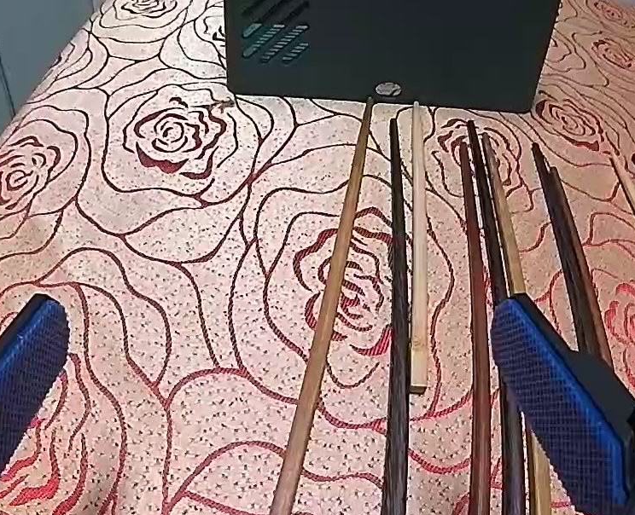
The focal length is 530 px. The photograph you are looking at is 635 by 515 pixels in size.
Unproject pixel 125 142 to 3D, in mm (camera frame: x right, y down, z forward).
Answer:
(-110, -64, 284)

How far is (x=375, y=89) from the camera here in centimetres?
32.2

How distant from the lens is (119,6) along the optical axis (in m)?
0.426

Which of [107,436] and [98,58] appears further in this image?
[98,58]

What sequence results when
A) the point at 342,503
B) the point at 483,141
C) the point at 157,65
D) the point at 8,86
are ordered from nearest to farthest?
the point at 342,503 → the point at 483,141 → the point at 157,65 → the point at 8,86

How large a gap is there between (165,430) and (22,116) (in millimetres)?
237

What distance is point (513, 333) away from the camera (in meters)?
0.109

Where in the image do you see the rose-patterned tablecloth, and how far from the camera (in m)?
[141, 239], 0.235 m

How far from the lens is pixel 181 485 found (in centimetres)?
16.1

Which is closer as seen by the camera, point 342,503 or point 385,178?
point 342,503

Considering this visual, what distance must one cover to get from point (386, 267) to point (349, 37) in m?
0.148

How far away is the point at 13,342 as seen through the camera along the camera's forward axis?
0.088 m

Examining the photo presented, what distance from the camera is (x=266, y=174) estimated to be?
0.273m

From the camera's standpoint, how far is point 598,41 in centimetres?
44.2

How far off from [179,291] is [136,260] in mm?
27

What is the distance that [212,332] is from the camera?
0.205 m

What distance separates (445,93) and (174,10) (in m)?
0.257

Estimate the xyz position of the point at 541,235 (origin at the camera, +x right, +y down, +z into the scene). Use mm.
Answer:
(115, -7, 254)
